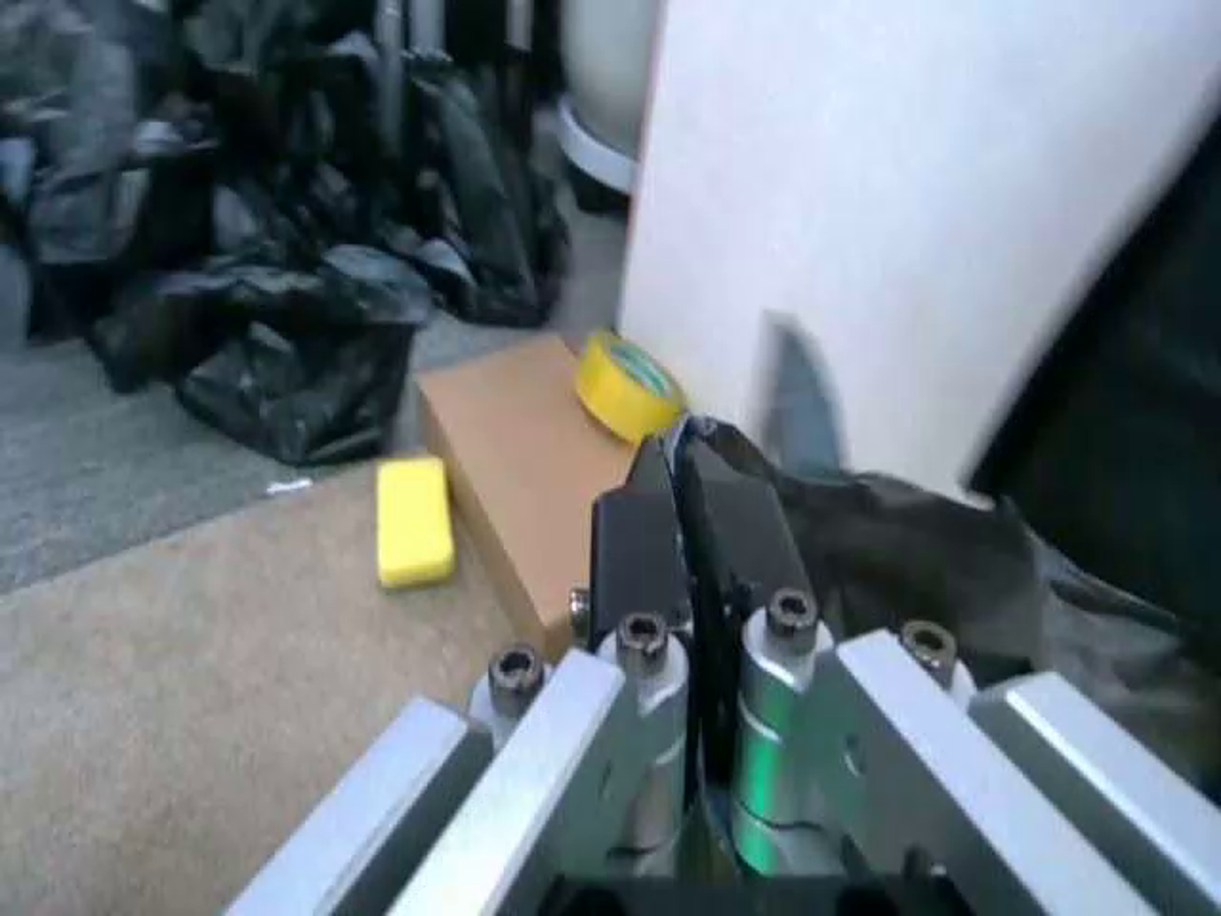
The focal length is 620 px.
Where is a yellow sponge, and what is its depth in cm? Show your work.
Position in the image: (416, 521)
Endpoints: (375, 523), (451, 519)
Apparent size = √((451 − 375)² + (523 − 519)²) = 76 px
Physical size ≈ 6.8 cm
Distance = focal length × physical size ÷ apparent size = 620 × 6.8 ÷ 76 = 55.5 cm
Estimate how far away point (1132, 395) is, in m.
0.31
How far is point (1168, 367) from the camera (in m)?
0.30
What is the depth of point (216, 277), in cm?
67.9
